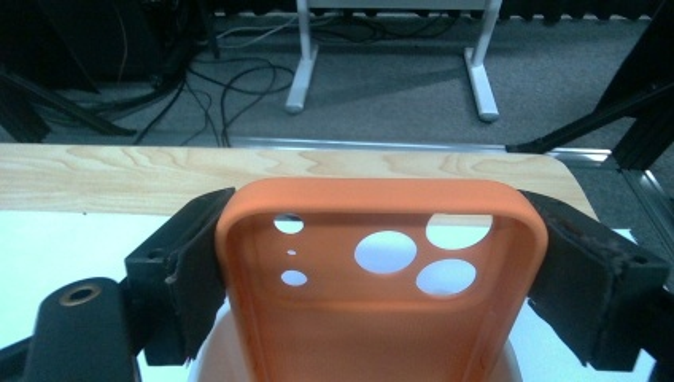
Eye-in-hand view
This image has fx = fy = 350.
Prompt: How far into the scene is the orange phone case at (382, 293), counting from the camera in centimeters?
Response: 9.3cm

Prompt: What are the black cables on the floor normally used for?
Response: Cables are normally used for carrying electrical power or data between devices.

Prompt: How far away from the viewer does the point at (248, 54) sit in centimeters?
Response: 165.3cm

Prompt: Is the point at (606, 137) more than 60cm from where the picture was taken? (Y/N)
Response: Y

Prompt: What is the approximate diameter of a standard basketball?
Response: About 24 centimetres

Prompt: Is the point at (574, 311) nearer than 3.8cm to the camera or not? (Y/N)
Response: N

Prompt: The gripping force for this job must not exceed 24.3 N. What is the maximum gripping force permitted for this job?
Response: The maximum gripping force permitted is 24.3 N.

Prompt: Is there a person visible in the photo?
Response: No, there is no person visible in the photo.

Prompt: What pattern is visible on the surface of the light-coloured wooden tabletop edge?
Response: Wood grain

